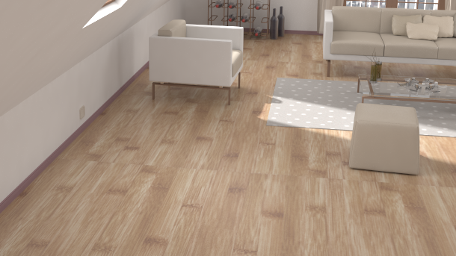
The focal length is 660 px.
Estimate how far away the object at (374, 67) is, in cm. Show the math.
Edge pixels: (373, 50), (377, 81)
Physical size ~ 30.9 cm
Apparent size = sqrt((377 - 373)**2 + (81 - 50)**2) = 31 px
Depth = focal length * physical size / apparent size = 660 * 30.9 / 31 = 657.9 cm
